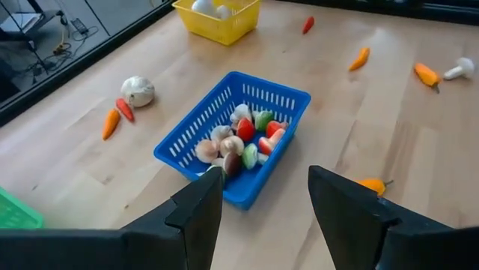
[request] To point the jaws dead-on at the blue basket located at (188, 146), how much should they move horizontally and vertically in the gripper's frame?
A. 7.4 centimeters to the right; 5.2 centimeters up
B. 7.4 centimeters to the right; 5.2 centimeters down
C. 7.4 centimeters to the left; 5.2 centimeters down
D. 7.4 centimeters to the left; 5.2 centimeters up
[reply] C. 7.4 centimeters to the left; 5.2 centimeters down
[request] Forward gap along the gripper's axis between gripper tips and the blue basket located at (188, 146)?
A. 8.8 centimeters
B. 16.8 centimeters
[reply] B. 16.8 centimeters
